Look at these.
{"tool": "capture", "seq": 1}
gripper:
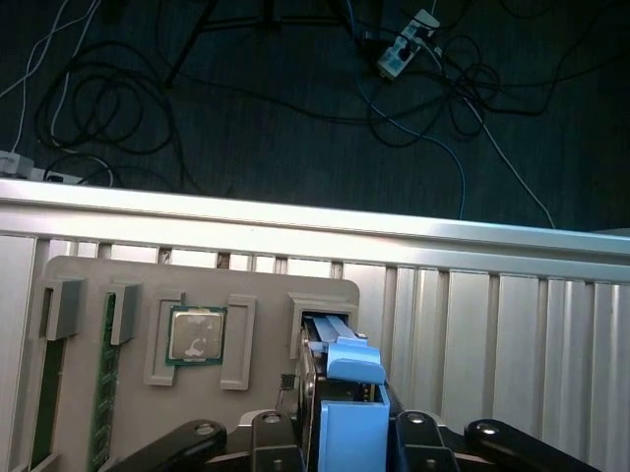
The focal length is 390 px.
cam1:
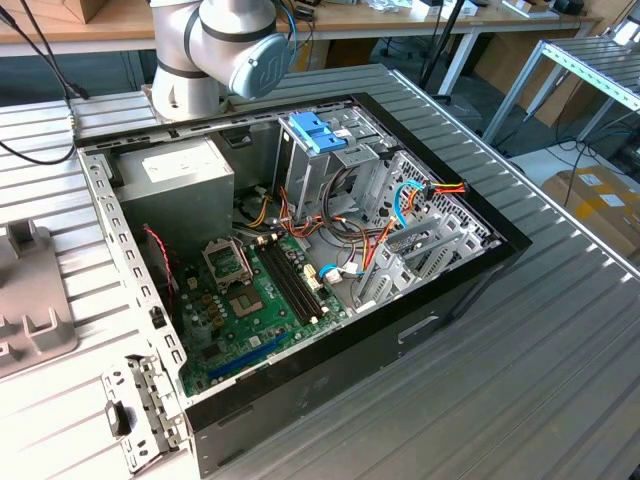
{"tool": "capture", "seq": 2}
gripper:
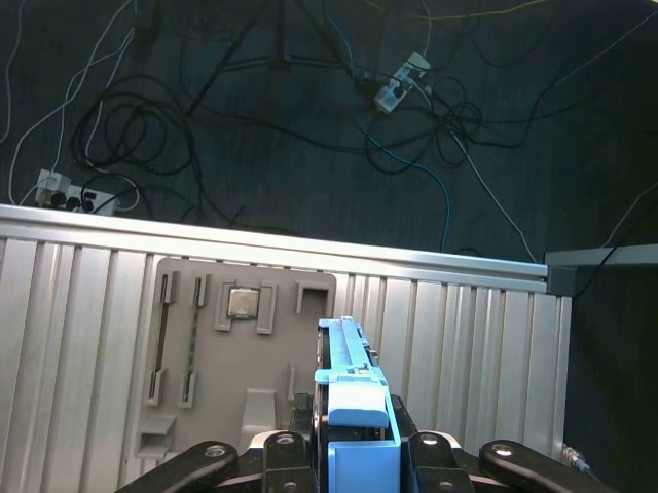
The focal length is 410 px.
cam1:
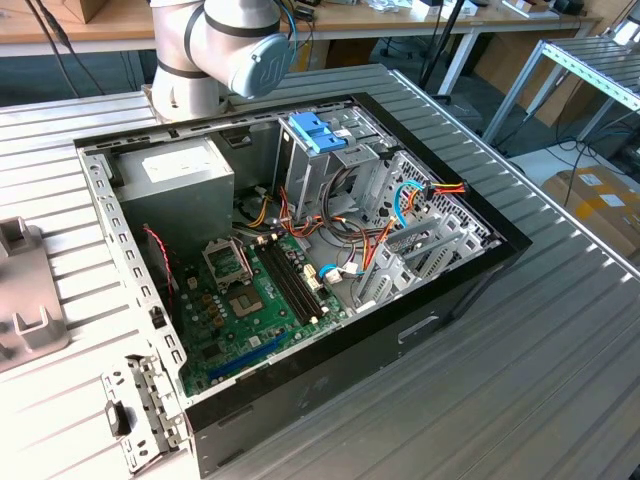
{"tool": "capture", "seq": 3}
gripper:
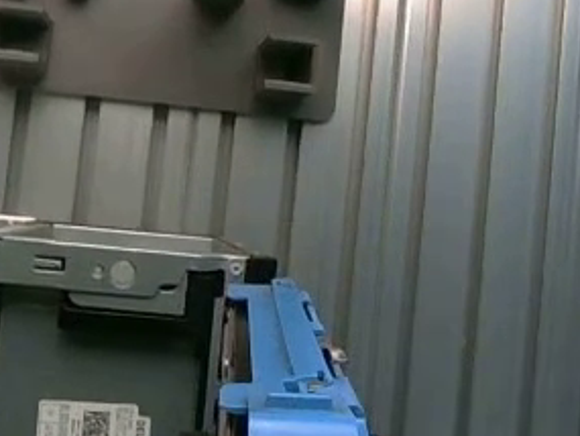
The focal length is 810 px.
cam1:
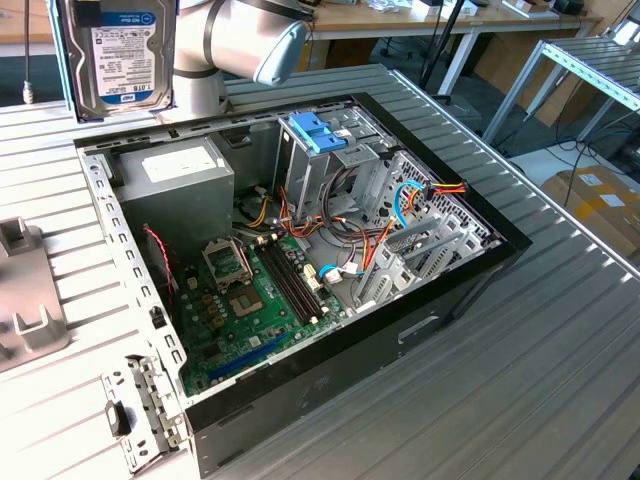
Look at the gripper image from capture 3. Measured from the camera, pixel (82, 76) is 0.447 metres away.
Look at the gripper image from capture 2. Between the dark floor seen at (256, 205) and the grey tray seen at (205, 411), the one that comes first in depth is the grey tray.
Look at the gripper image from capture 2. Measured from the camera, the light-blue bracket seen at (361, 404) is 0.117 metres away.
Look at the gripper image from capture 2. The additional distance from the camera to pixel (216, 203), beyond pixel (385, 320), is 0.798 metres.
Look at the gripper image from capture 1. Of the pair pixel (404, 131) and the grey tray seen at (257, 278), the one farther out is pixel (404, 131).
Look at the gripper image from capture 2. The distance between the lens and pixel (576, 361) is 1.469 metres.
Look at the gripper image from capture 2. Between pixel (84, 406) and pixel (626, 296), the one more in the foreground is pixel (84, 406).
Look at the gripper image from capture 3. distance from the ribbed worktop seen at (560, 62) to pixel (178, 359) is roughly 0.326 metres
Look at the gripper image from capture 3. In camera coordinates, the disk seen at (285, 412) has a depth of 0.126 metres.
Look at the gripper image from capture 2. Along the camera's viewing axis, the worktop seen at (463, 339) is 0.511 metres out.
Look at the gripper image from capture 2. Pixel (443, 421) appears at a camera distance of 0.502 metres.
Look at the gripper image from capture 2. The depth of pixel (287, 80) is 1.345 metres.
